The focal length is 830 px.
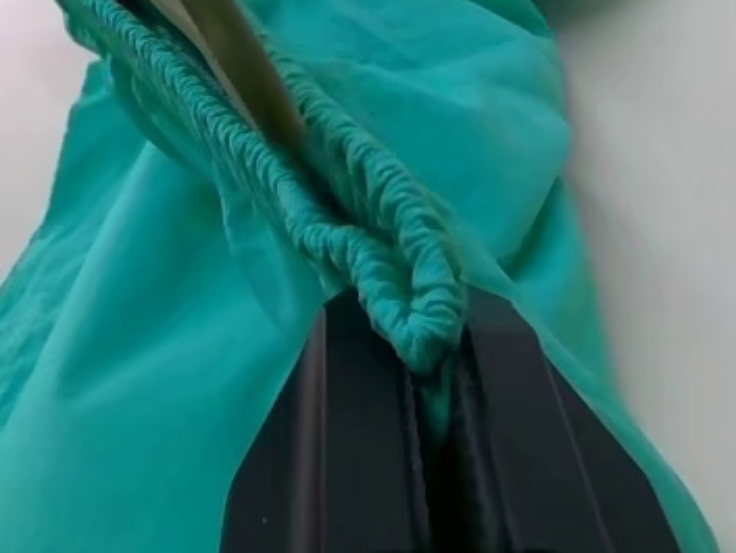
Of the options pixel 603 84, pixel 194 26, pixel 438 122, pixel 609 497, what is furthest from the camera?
pixel 603 84

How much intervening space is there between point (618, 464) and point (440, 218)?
0.030m

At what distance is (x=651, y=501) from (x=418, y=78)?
0.193 metres

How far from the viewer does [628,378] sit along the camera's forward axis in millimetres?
220

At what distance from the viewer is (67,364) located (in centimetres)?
20.9

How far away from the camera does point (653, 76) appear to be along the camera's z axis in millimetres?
280

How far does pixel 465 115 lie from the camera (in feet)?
0.722

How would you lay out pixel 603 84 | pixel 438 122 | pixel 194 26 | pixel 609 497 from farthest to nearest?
pixel 603 84 → pixel 438 122 → pixel 194 26 → pixel 609 497

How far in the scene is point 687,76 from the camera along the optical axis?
0.907ft

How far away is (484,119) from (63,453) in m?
0.138

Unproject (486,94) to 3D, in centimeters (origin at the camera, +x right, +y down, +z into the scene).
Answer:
(3.4, -5.3, 23.9)

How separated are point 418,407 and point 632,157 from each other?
210 millimetres

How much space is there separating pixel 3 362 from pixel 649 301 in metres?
0.189

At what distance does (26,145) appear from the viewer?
0.349m

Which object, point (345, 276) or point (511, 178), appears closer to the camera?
point (345, 276)

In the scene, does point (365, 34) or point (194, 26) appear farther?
point (365, 34)

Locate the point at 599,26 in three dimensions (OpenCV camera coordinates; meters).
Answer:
(0.085, -0.092, 0.301)

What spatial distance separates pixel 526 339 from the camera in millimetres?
75

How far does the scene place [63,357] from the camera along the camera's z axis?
210 mm

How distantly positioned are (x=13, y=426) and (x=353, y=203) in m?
0.158

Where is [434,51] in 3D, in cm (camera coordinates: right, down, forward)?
(2.0, -7.0, 25.3)

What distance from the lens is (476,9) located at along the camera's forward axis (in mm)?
265
